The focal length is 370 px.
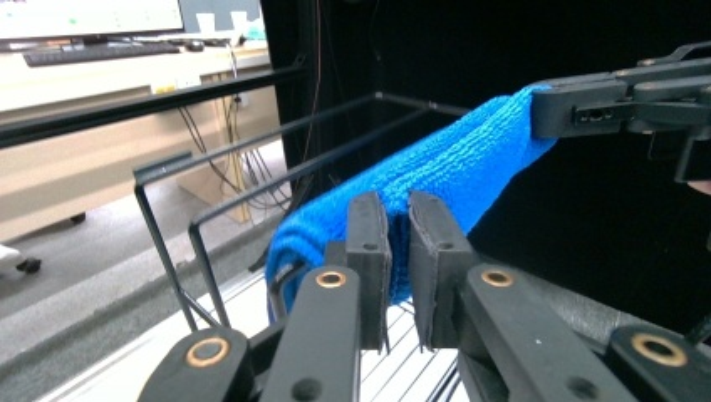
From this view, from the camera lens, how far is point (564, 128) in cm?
18.0

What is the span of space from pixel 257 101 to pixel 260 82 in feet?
1.257

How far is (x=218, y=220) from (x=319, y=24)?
39.20 inches

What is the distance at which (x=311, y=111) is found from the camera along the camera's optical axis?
1325mm

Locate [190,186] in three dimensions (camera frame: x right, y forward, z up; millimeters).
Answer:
(-855, 1873, 75)

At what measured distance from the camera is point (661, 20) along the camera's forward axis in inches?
28.97

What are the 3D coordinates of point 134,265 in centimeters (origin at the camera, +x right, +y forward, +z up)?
(-87.4, 142.9, -25.4)

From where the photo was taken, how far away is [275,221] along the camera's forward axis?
5.565 feet

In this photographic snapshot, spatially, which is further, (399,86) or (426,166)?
(399,86)

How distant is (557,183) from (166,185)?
6.115ft

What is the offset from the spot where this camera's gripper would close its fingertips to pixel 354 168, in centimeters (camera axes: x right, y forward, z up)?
(-1.5, 133.7, 13.9)

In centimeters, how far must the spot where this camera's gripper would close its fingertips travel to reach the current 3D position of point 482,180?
6.4

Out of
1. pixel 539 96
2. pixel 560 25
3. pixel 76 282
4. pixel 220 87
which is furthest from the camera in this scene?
pixel 76 282

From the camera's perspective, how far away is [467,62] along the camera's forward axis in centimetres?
103.8

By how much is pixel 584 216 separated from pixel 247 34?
1.459 meters

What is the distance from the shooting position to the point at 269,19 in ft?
3.706

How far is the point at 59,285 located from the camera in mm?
1332

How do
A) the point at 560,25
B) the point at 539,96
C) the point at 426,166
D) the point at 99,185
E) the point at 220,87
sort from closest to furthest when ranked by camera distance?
1. the point at 426,166
2. the point at 539,96
3. the point at 560,25
4. the point at 220,87
5. the point at 99,185

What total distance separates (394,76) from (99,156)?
3.252 feet

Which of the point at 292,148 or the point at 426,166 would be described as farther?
the point at 292,148

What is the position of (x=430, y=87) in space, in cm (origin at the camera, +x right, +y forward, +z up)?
(23.4, 115.1, 36.0)

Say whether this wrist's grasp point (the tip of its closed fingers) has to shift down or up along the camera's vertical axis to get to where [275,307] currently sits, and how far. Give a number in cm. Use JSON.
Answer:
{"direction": "down", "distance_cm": 2.4}

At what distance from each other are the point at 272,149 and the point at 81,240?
919mm

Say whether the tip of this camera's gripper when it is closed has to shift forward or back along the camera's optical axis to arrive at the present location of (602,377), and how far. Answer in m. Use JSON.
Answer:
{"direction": "back", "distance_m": 0.068}

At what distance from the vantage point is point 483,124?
17.0cm

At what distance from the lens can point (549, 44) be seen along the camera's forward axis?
2.891ft

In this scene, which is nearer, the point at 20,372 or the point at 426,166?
the point at 426,166
